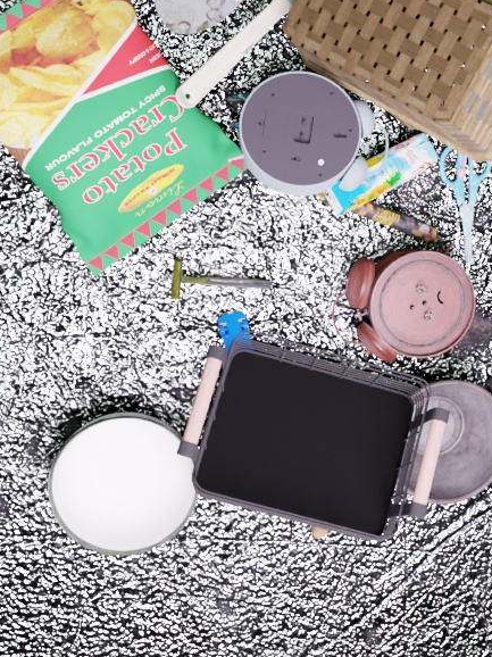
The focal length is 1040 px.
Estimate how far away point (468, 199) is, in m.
1.173
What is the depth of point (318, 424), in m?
0.982
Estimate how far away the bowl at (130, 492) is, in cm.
111.5
